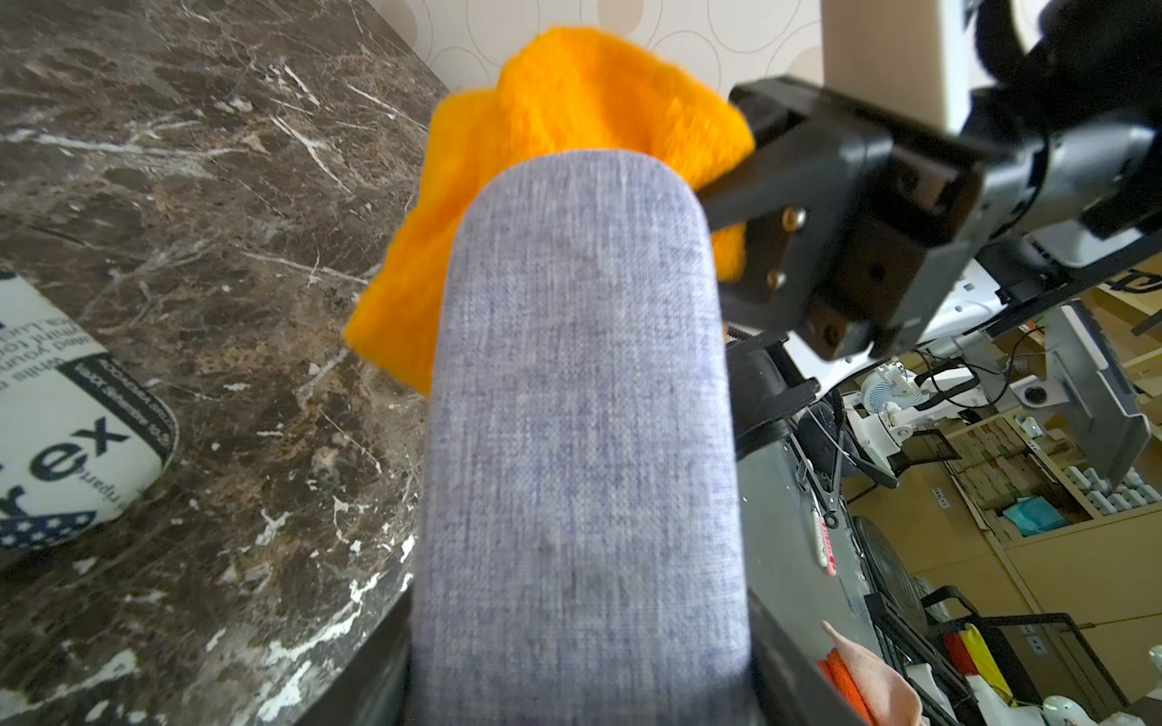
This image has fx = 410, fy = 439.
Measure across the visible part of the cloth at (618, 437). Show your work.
True size ≈ 5.7 cm
Edge pixels: (428, 439), (731, 436)
Apparent size = sqrt((731 - 428)^2 + (439 - 436)^2) = 303 px
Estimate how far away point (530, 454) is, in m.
0.073
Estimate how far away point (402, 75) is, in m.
0.469
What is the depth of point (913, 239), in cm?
11.6
